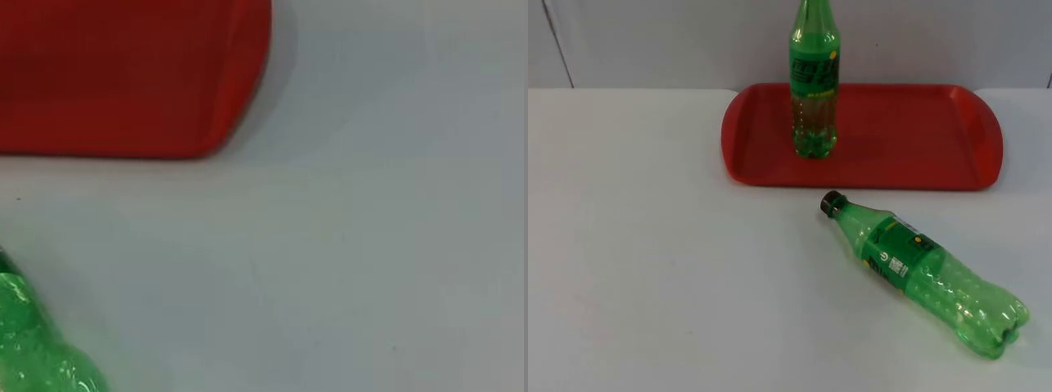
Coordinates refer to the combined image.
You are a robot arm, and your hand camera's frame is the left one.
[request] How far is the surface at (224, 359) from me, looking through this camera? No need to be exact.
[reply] 46 cm
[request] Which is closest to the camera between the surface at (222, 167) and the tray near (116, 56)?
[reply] The surface at (222, 167)
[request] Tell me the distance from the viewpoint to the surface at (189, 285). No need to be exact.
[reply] 50 cm
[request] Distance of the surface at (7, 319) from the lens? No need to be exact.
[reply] 42 cm
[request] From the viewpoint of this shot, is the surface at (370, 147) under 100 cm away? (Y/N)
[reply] Y
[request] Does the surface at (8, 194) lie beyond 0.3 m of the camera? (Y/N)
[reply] Y
